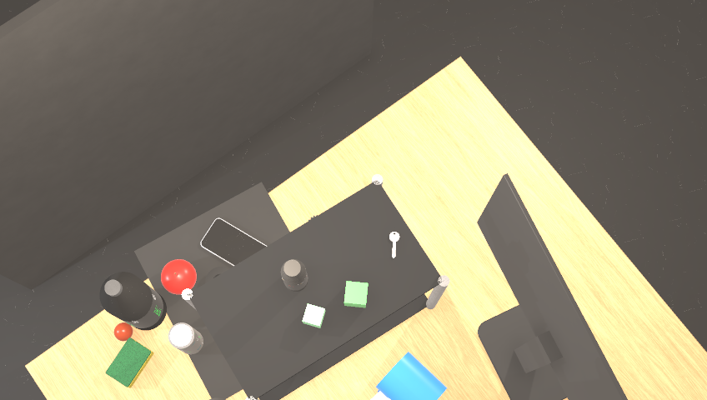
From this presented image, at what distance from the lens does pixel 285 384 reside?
2052 mm

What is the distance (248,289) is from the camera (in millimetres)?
1800

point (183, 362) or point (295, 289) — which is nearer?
point (295, 289)

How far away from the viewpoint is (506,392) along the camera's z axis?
205.9cm

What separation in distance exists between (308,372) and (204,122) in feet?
2.656

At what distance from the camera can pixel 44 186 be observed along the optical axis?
2237mm

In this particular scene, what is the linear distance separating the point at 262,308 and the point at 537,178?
0.747m

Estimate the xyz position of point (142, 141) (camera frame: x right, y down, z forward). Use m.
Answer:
(-0.522, -0.146, 2.385)

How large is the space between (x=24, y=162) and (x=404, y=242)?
859 millimetres

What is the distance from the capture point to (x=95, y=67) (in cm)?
192.9

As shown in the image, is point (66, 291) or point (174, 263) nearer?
point (174, 263)

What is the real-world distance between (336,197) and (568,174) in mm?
957

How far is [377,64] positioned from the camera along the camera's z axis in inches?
115.35

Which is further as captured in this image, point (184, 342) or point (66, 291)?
point (66, 291)

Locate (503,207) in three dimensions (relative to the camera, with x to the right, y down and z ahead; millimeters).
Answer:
(272, 13, 1750)

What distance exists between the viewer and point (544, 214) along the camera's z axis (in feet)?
7.085

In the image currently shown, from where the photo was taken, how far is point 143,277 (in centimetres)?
276.5
